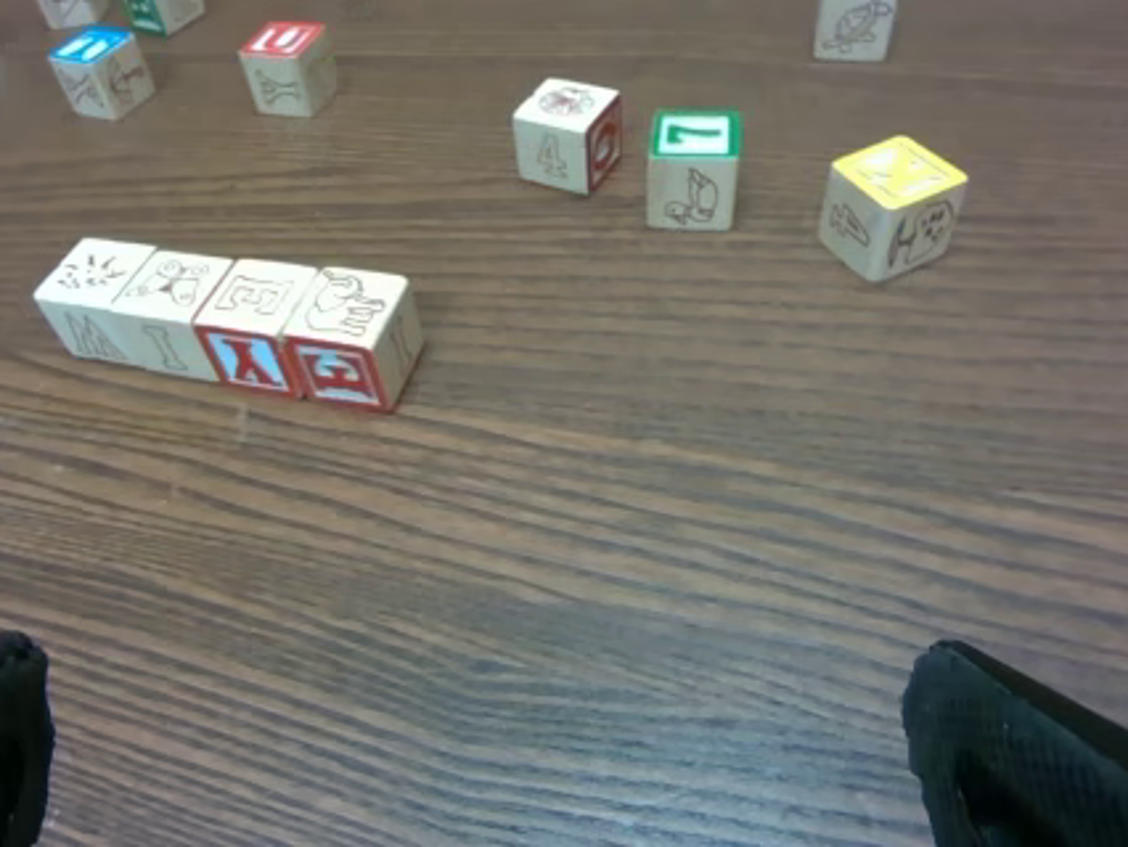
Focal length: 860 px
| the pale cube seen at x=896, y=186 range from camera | 10in |
